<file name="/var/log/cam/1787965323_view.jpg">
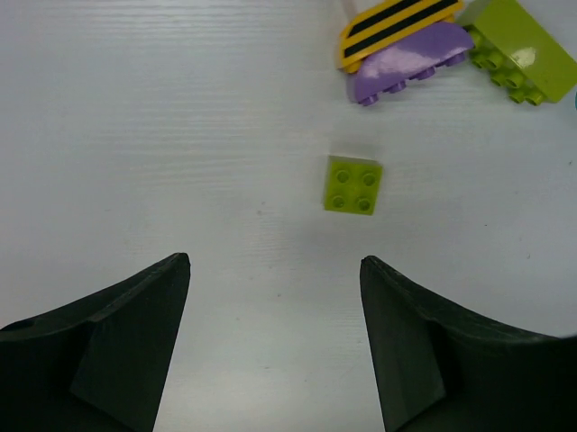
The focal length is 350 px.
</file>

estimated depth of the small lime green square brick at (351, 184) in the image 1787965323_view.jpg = 0.21 m
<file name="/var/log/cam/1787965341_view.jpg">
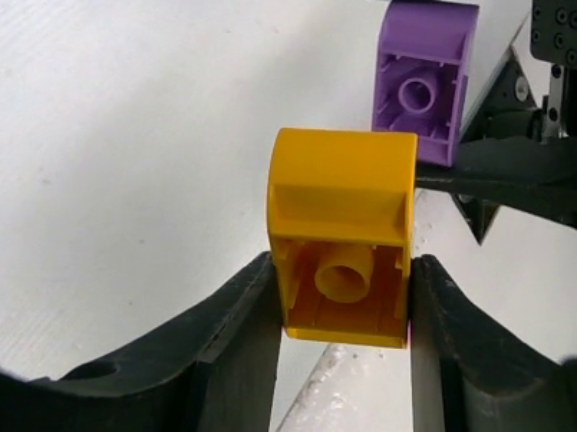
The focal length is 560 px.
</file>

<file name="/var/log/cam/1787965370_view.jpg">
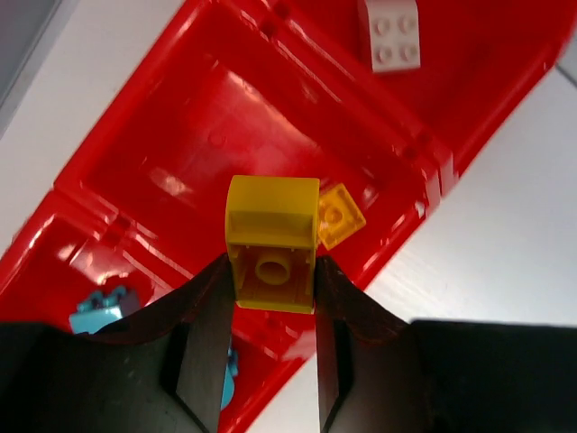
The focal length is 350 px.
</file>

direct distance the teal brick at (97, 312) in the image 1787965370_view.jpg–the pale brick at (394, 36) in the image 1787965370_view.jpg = 0.25 m
